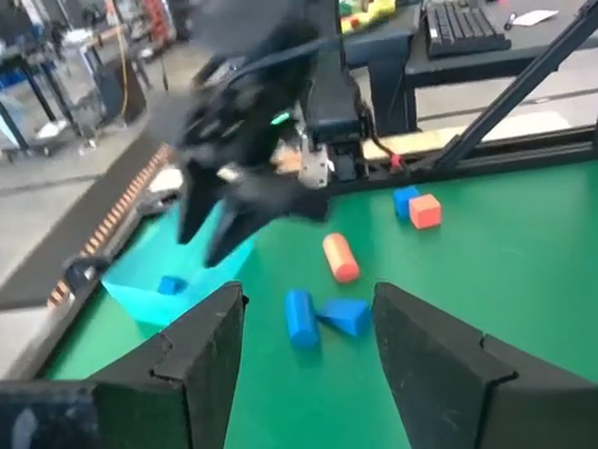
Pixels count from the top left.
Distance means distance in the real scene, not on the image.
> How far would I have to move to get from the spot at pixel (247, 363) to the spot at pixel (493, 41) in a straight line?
Roughly 78.1 cm.
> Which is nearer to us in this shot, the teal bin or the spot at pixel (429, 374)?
The spot at pixel (429, 374).
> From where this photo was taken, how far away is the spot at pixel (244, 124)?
Roughly 29.7 cm.
